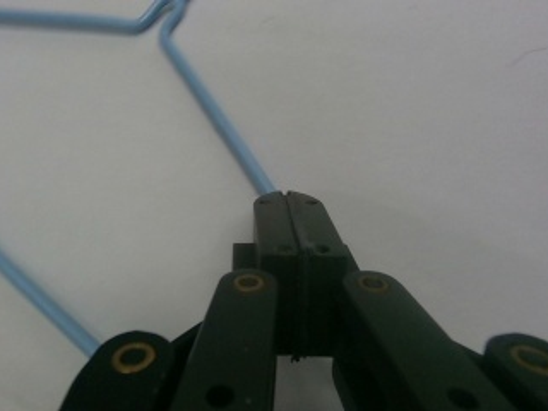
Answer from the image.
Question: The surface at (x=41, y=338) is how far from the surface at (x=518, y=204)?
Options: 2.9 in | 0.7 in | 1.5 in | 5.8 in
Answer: 5.8 in

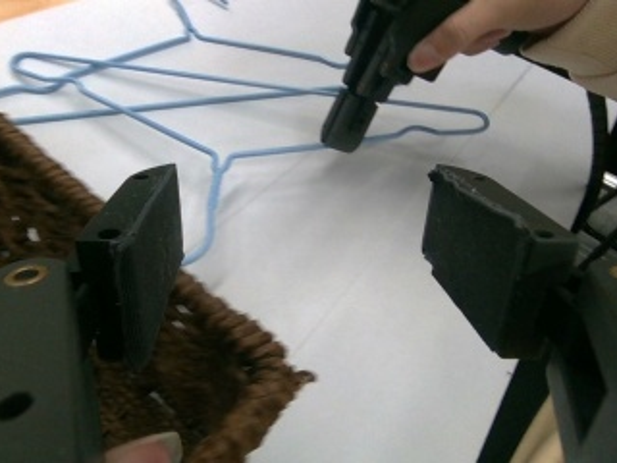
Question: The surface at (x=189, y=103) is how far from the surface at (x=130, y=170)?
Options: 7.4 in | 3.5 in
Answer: 3.5 in

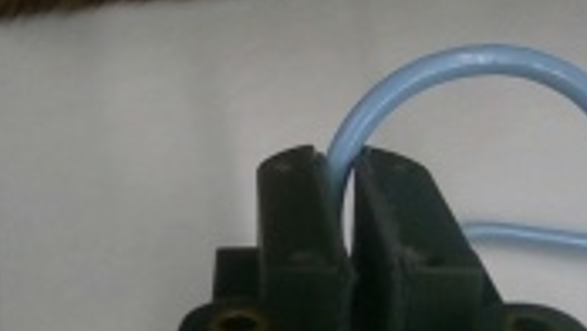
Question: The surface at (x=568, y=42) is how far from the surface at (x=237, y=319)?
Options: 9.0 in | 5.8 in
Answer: 5.8 in

